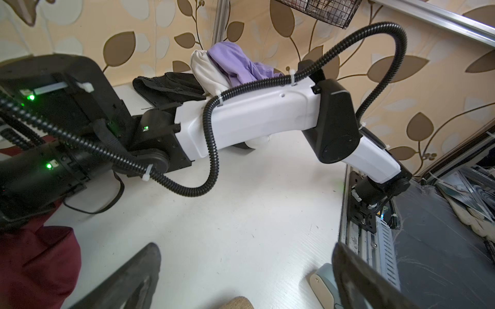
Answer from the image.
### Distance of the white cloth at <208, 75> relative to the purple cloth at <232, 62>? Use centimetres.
6.7 centimeters

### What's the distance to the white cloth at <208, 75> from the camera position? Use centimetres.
42.2 centimeters

